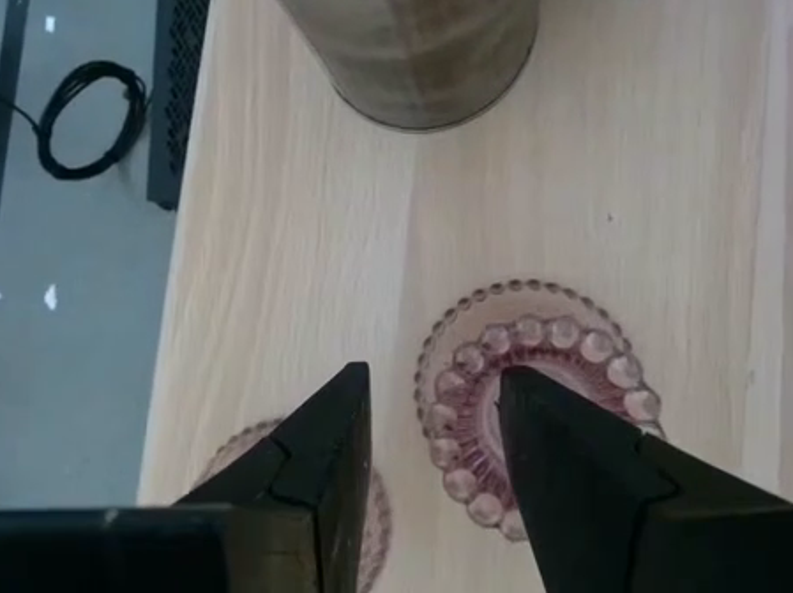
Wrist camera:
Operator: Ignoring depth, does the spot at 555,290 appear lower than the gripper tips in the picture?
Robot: no
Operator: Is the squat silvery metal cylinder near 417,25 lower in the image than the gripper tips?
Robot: no
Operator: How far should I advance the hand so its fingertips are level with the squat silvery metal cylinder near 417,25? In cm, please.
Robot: about 4.6 cm
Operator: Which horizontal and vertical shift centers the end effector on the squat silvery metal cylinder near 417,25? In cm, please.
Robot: 0.1 cm left, 6.6 cm up
